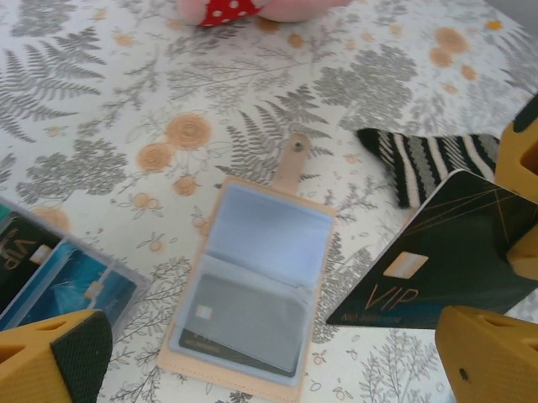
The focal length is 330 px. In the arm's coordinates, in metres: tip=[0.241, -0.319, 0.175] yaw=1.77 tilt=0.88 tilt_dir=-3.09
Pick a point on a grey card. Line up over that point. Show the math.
Grey card: at (244, 332)
Where the gripper would land: (236, 341)
Error right in the image ≈ 0.006 m
Error up in the image ≈ 0.007 m
Image right, in the arm's axes = (cos(yaw), sin(yaw)) = (cos(1.77), sin(1.77)) = (-0.198, 0.980)
Image up, in the arm's axes = (-sin(yaw), cos(yaw)) = (-0.980, -0.198)
Move = error right × image right + error up × image up = 0.006 × (-0.198, 0.980) + 0.007 × (-0.980, -0.198) = (-0.008, 0.004) m
Goal = tip + move = (0.241, -0.319) + (-0.008, 0.004) = (0.233, -0.315) m
Distance to move = √((-0.008)² + 0.004²) = 0.009 m
Lined up before the move (within 0.02 m)? 0.009 < 0.02, so yes
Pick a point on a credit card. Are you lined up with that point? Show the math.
Credit card: at (437, 269)
Where the gripper would land: (236, 341)
Error right in the image ≈ 0.045 m
Error up in the image ≈ 0.014 m
Image right, in the arm's axes = (cos(yaw), sin(yaw)) = (cos(1.77), sin(1.77)) = (-0.198, 0.980)
Image up, in the arm's axes = (-sin(yaw), cos(yaw)) = (-0.980, -0.198)
Move = error right × image right + error up × image up = 0.045 × (-0.198, 0.980) + 0.014 × (-0.980, -0.198) = (-0.023, 0.041) m
Goal = tip + move = (0.241, -0.319) + (-0.023, 0.041) = (0.218, -0.278) m
Distance to move = √((-0.023)² + 0.041²) = 0.047 m
Lined up (within 0.02 m)? 0.047 ≥ 0.02, so no
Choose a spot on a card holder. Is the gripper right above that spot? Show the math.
Card holder: at (252, 294)
Where the gripper would land: (236, 341)
Error right in the image ≈ 0.012 m
Error up in the image ≈ 0.034 m
Image right, in the arm's axes = (cos(yaw), sin(yaw)) = (cos(1.77), sin(1.77)) = (-0.198, 0.980)
Image up, in the arm's axes = (-sin(yaw), cos(yaw)) = (-0.980, -0.198)
Move = error right × image right + error up × image up = 0.012 × (-0.198, 0.980) + 0.034 × (-0.980, -0.198) = (-0.036, 0.005) m
Goal = tip + move = (0.241, -0.319) + (-0.036, 0.005) = (0.205, -0.314) m
Distance to move = √((-0.036)² + 0.005²) = 0.036 m
Lined up (within 0.02 m)? 0.036 ≥ 0.02, so no
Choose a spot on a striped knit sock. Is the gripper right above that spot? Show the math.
Striped knit sock: at (429, 159)
Where the gripper would land: (236, 341)
Error right in the image ≈ 0.188 m
Error up in the image ≈ 0.166 m
Image right, in the arm's axes = (cos(yaw), sin(yaw)) = (cos(1.77), sin(1.77)) = (-0.198, 0.980)
Image up, in the arm's axes = (-sin(yaw), cos(yaw)) = (-0.980, -0.198)
Move = error right × image right + error up × image up = 0.188 × (-0.198, 0.980) + 0.166 × (-0.980, -0.198) = (-0.200, 0.151) m
Goal = tip + move = (0.241, -0.319) + (-0.200, 0.151) = (0.041, -0.168) m
Distance to move = √((-0.200)² + 0.151²) = 0.251 m
Lined up (within 0.02 m)? 0.251 ≥ 0.02, so no
